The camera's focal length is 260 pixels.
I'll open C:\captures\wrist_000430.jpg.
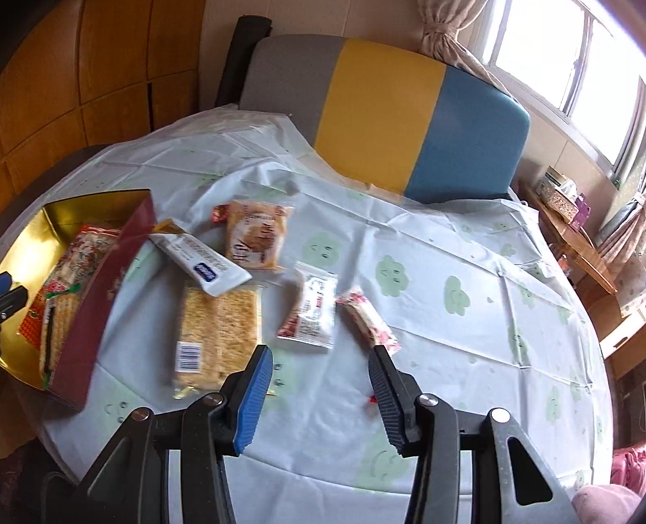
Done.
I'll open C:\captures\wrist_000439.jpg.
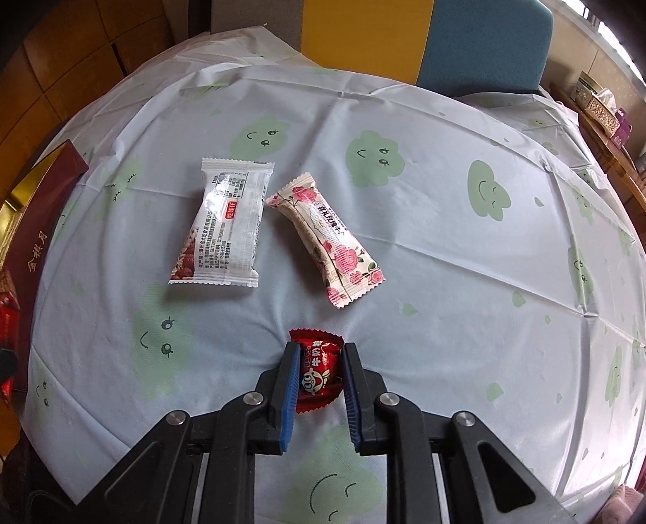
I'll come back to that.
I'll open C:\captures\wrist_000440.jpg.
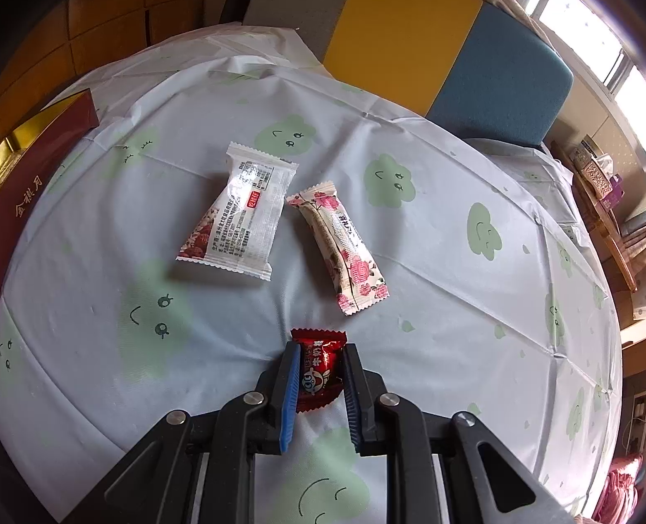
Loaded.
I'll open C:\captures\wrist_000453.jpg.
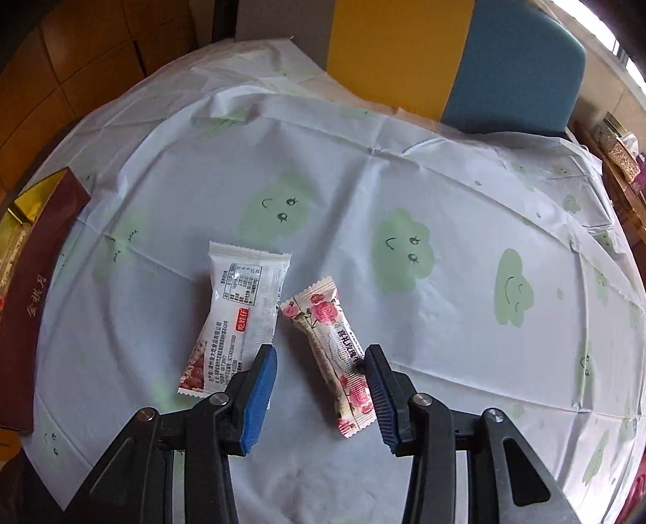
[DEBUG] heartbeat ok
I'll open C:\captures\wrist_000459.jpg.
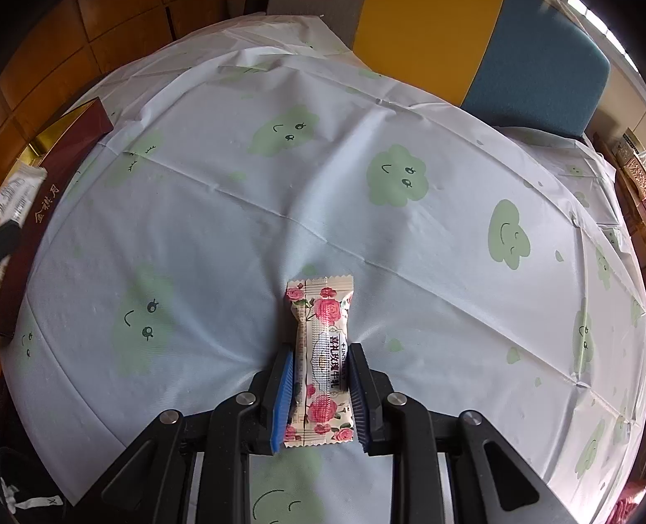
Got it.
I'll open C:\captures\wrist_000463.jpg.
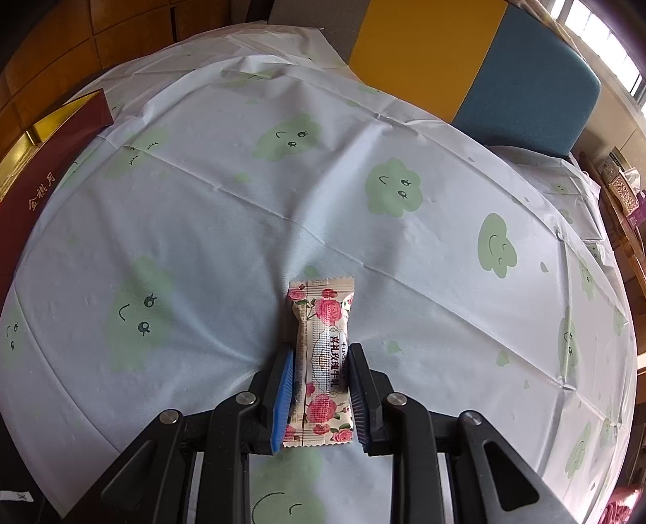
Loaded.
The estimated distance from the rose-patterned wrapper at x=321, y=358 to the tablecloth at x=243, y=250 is 72 mm.
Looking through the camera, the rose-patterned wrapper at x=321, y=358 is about 107 mm away.
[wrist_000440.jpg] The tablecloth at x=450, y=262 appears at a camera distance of 167 mm.
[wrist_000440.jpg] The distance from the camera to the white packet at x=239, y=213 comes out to 132 mm.
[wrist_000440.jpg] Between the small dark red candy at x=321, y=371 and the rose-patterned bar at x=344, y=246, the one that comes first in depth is the small dark red candy.
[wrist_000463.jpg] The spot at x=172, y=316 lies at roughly 112 mm from the camera.
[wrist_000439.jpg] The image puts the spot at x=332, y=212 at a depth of 140 mm.
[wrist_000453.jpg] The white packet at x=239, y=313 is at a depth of 128 mm.
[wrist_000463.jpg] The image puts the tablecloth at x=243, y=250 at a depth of 136 mm.
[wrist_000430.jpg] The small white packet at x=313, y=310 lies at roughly 236 mm from the camera.
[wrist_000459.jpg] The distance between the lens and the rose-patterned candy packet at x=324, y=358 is 107 mm.
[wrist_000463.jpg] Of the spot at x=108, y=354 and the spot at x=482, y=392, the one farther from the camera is the spot at x=482, y=392.
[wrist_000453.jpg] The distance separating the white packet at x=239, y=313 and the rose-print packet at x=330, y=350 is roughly 52 mm.
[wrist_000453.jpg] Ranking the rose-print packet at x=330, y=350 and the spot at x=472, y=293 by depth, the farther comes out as the spot at x=472, y=293.
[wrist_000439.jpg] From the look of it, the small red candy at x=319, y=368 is 105 mm from the camera.
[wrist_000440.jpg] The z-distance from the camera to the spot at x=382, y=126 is 232 mm.
